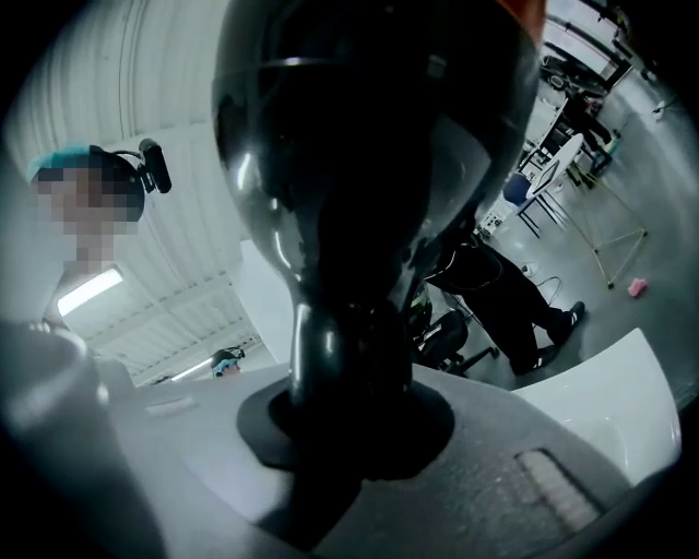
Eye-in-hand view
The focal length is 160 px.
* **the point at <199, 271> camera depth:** 169.2 cm.
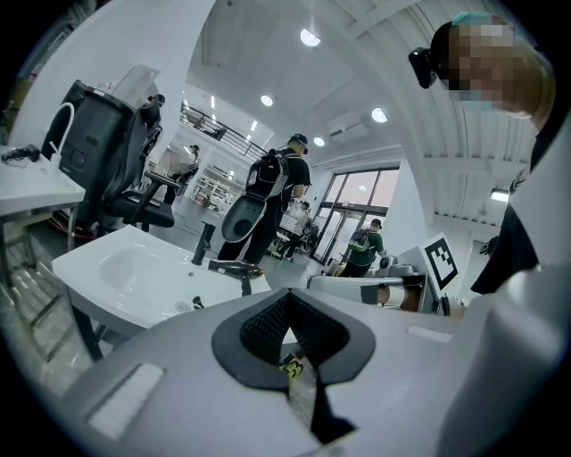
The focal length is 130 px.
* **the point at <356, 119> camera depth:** 329.0 cm.
